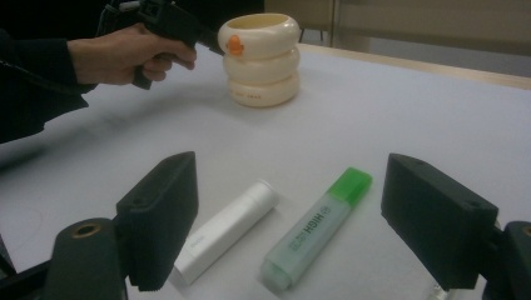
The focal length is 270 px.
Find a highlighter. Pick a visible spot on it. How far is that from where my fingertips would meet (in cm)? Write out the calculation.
Where the fingertips would meet: at (286, 165), depth ≈ 11.2 cm
Highlighter: at (288, 259), depth ≈ 17.4 cm
Ahead = object depth - fingertip depth = 17.4 - 11.2 = 6.2 cm
Right of the fingertips ≈ 0.6 cm
Down from the fingertips ≈ 6.4 cm
Distance = sqrt(ahead^2 + right^2 + down^2) = sqrt(6.2^2 + 0.6^2 + 6.4^2) = 8.9 cm
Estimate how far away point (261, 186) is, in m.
0.215
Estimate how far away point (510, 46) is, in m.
1.278
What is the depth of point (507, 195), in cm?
21.5
